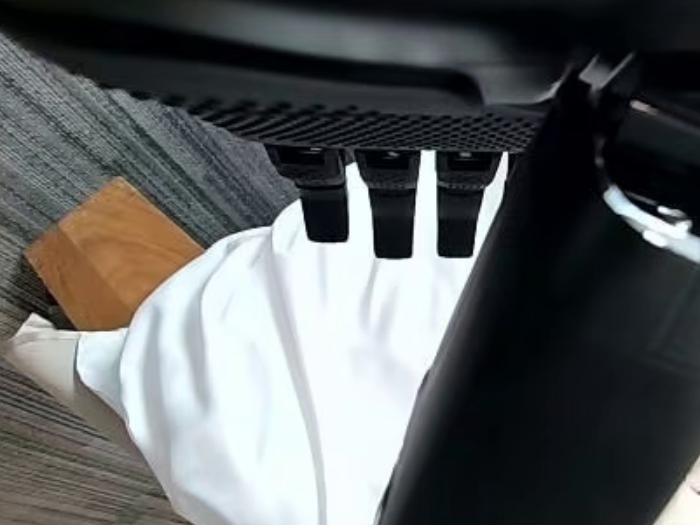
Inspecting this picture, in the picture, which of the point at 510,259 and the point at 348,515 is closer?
the point at 510,259

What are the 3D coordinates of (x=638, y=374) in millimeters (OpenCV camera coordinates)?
(38, 15, 65)

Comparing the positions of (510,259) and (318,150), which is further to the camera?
(318,150)

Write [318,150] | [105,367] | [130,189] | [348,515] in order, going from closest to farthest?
[318,150] → [348,515] → [105,367] → [130,189]

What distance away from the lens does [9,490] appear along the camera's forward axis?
2.823 ft

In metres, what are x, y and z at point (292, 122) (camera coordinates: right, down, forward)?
(-0.008, -0.021, 0.081)

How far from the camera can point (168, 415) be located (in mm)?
449

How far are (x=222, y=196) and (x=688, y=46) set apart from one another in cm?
81.2

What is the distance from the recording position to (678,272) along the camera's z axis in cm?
5.8

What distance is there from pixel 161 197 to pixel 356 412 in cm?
49.5

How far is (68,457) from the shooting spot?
35.32 inches

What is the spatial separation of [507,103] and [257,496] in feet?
1.24

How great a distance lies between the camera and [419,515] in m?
0.09

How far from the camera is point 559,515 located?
0.08 metres

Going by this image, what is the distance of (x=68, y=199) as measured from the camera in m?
0.70

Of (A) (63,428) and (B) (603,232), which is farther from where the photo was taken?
(A) (63,428)

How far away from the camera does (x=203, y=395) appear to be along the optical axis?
1.445 ft

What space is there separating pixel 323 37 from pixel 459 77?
1.6cm

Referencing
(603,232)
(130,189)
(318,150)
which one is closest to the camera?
(603,232)

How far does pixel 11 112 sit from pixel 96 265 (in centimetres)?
17.8

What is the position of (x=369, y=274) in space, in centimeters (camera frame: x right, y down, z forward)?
(1.7, 1.0, 43.8)

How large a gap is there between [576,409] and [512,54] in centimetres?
4.8

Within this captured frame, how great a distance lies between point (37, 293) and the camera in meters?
0.74
